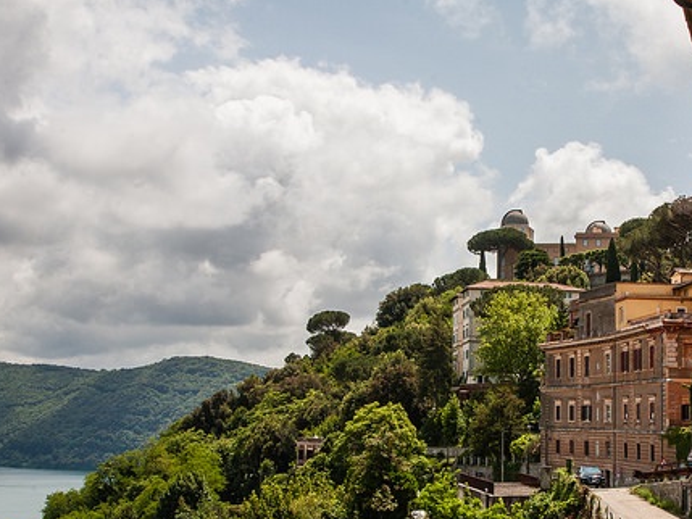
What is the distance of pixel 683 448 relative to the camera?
39.2 metres

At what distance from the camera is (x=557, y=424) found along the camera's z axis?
52337 mm

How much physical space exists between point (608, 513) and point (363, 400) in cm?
4141

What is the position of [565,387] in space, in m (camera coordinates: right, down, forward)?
(11.02, 6.45, 52.07)

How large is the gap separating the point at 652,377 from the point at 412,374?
32402 millimetres

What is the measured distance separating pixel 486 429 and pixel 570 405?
7.19 metres

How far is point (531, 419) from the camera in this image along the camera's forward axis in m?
58.3

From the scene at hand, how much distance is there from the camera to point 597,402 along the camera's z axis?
4843 cm

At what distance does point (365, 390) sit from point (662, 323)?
115 feet

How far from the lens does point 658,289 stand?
50710mm

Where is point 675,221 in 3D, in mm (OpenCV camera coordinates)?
(22206, -2559, 69552)

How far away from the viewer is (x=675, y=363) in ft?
135

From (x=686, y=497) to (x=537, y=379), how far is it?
30.2 meters

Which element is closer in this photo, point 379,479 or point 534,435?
point 379,479

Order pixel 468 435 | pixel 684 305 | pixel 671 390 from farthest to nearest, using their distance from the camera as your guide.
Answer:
1. pixel 468 435
2. pixel 684 305
3. pixel 671 390

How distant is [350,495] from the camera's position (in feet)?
124

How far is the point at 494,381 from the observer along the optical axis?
69780 millimetres

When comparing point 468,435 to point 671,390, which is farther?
point 468,435

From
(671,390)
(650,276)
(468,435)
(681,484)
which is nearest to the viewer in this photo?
(681,484)

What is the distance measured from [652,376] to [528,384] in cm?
1985

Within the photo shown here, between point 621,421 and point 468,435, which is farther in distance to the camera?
point 468,435

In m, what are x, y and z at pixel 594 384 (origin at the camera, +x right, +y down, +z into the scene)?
(11.76, 5.92, 48.99)

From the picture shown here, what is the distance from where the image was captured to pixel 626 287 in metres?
49.9
